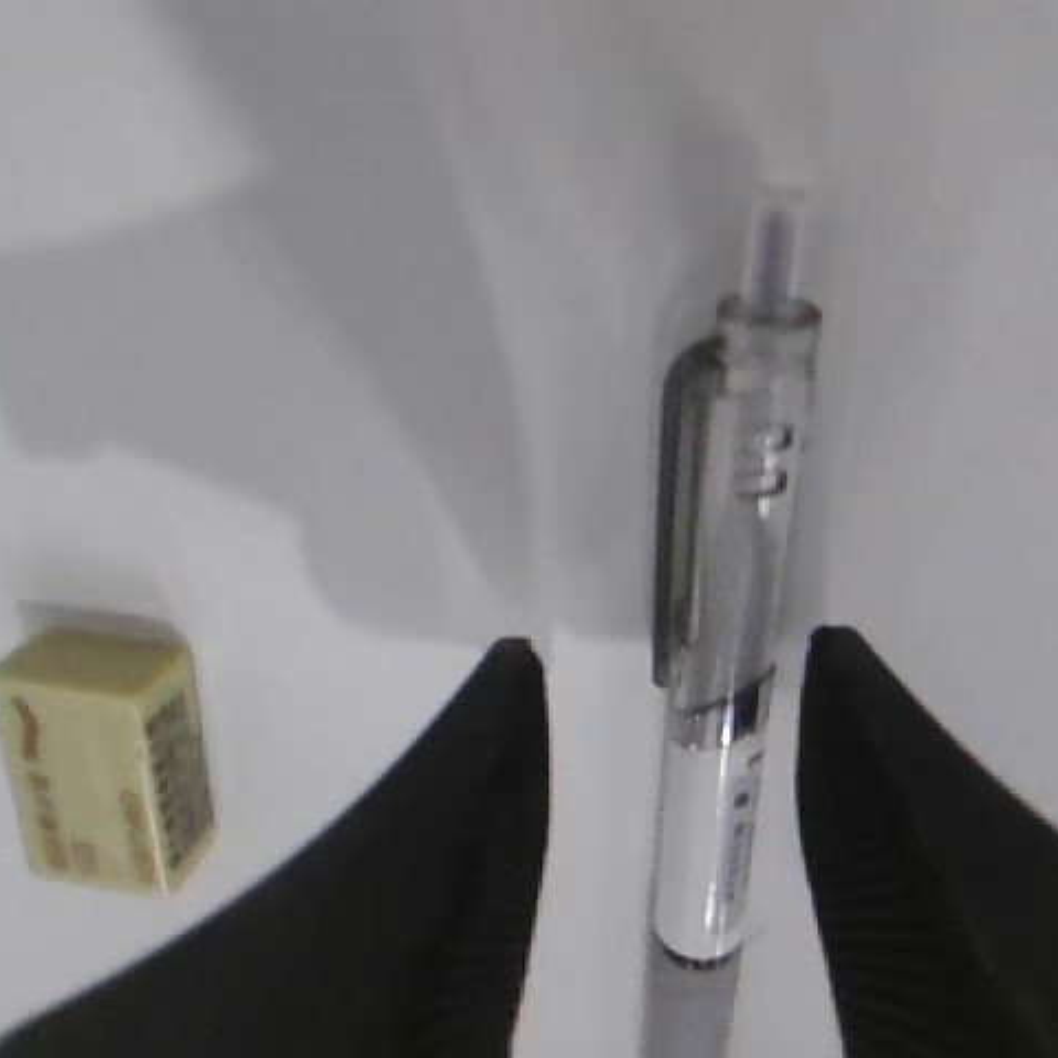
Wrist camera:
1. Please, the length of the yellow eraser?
approximately 34 millimetres
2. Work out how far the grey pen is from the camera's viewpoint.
approximately 126 millimetres
